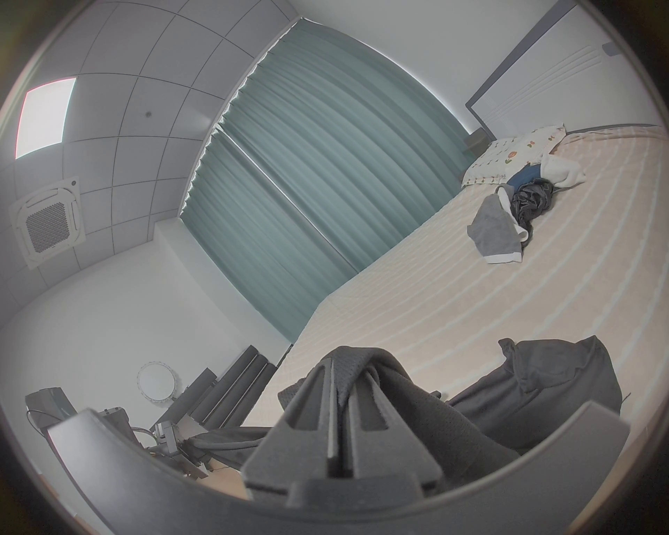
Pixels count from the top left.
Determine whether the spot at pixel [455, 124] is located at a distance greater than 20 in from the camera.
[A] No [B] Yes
[B]
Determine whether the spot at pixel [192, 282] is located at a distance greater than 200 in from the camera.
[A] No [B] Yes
[A]
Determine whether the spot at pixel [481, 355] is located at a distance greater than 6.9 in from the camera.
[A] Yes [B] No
[A]
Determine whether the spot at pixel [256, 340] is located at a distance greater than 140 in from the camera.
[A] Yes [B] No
[B]
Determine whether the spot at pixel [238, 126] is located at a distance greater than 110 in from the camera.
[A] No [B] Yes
[A]
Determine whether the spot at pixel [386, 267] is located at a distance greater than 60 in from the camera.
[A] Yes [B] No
[B]
